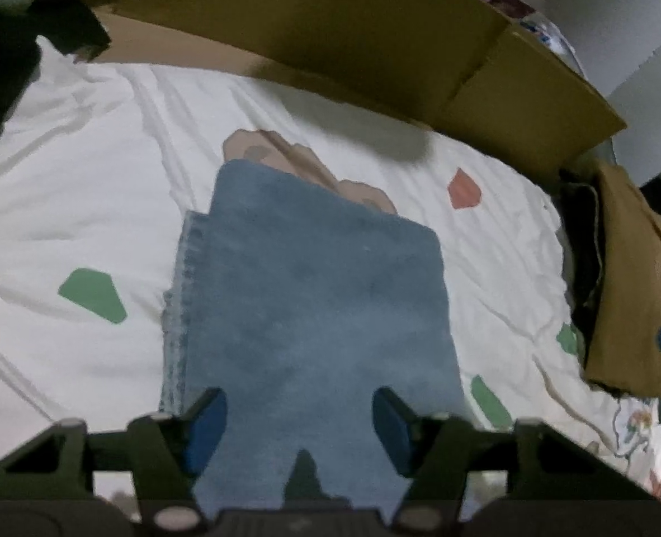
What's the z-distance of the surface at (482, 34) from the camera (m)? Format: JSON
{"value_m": 0.462}
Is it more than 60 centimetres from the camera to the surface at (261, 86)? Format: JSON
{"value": false}
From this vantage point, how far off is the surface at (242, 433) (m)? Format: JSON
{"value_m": 0.233}
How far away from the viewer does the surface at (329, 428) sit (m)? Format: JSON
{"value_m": 0.266}
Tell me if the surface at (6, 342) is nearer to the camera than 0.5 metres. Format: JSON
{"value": true}
